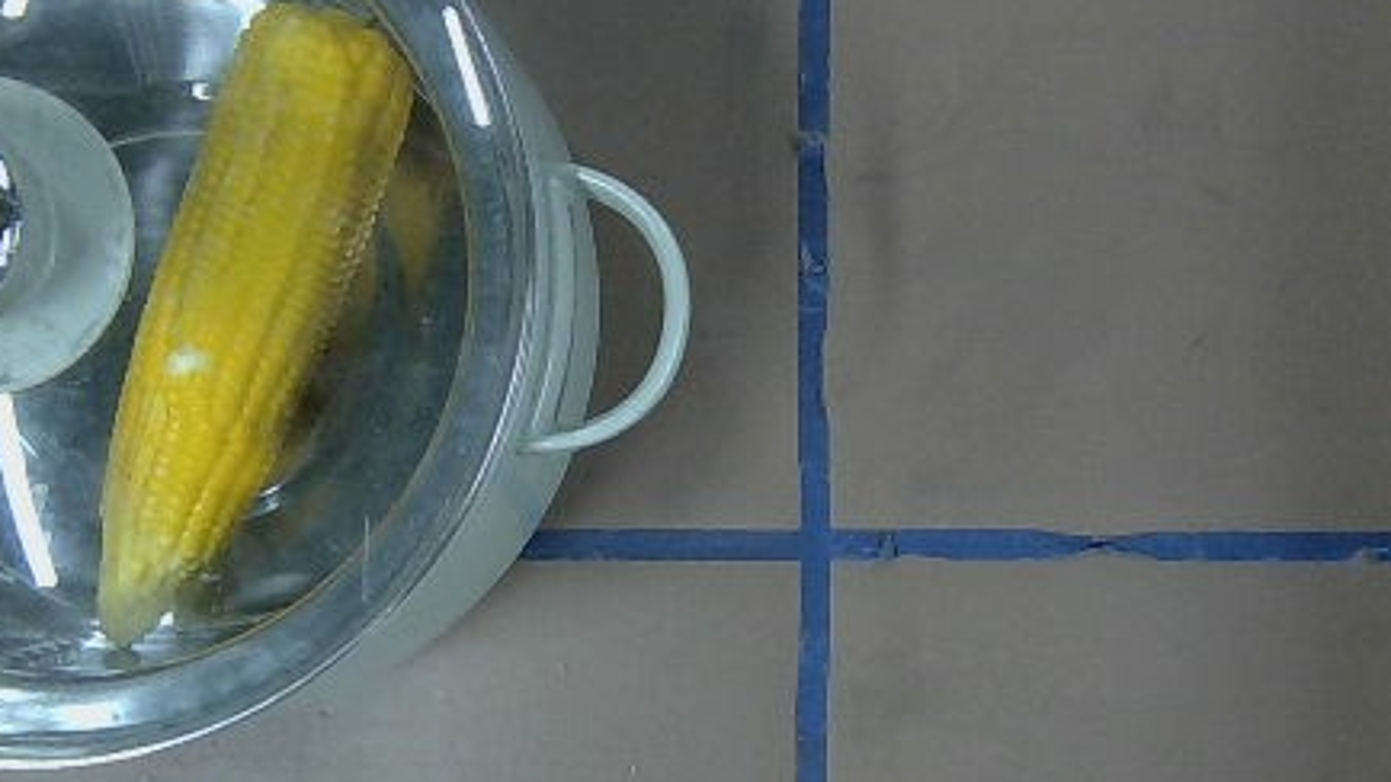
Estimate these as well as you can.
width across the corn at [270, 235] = 4.6 centimetres
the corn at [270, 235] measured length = 18.1 centimetres
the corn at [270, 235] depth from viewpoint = 39.6 centimetres
